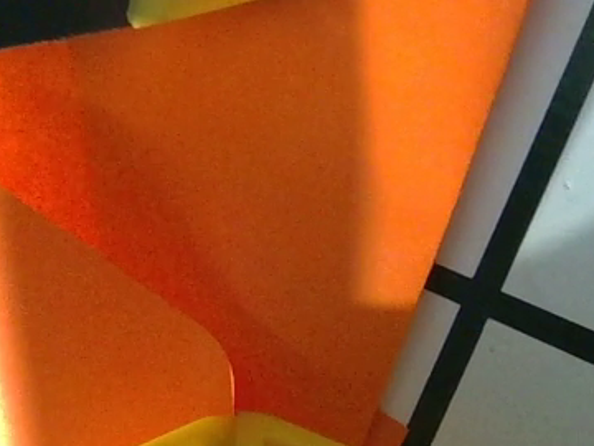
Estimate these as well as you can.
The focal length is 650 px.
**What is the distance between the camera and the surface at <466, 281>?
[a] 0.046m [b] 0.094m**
b

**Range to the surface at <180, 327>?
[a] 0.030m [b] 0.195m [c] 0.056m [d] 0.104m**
d

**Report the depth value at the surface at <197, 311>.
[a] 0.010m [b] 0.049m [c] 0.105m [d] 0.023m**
c

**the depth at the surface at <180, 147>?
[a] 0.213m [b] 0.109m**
b

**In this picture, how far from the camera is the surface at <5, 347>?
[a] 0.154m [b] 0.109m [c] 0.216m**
b

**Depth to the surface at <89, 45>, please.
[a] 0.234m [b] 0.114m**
b

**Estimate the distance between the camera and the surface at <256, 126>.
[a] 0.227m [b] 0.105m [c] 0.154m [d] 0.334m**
b

